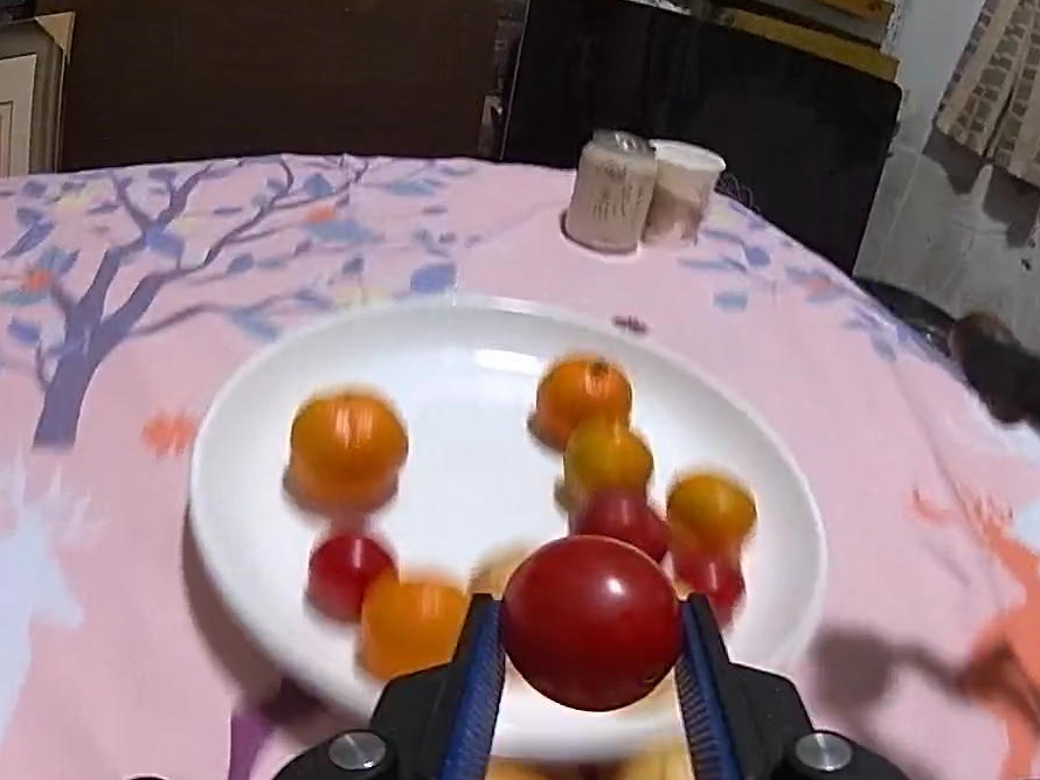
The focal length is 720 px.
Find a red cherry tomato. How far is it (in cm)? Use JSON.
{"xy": [587, 611], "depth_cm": 10.8}
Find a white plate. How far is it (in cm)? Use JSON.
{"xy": [457, 363], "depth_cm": 36.6}
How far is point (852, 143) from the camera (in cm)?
160.5
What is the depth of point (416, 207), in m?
0.563
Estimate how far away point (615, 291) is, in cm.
52.5
